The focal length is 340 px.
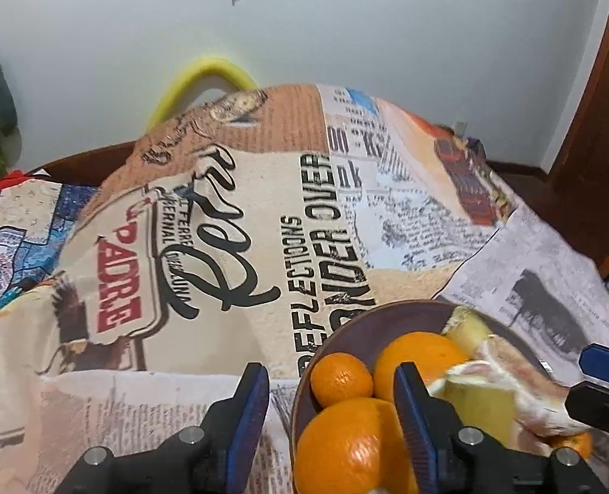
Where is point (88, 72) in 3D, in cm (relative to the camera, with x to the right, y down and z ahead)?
(-84.7, -70.3, 98.9)

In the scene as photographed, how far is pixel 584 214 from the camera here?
156.2 centimetres

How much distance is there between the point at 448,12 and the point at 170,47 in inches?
45.96

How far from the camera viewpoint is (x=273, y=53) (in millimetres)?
1182

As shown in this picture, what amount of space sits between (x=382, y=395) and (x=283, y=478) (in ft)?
0.235

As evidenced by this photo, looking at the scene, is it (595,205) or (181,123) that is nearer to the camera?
(181,123)

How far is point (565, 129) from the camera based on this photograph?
1.619 meters

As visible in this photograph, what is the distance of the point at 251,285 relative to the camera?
27.2 centimetres

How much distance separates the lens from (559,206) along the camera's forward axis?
174.8 cm

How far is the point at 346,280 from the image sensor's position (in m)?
0.285

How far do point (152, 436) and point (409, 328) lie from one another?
0.176 m

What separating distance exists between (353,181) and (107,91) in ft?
3.916

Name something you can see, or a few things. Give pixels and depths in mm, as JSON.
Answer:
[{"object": "small mandarin", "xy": [341, 386], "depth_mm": 166}, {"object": "big stickered orange", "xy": [357, 465], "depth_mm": 108}, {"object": "dark round plate", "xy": [392, 323], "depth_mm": 217}]

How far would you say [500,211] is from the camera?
0.395m

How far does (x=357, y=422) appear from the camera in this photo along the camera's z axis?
4.82 inches

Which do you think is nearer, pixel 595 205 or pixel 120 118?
pixel 120 118

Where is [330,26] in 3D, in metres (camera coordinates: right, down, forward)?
(0.083, -0.895, 1.145)

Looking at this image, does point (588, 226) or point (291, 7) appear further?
point (588, 226)
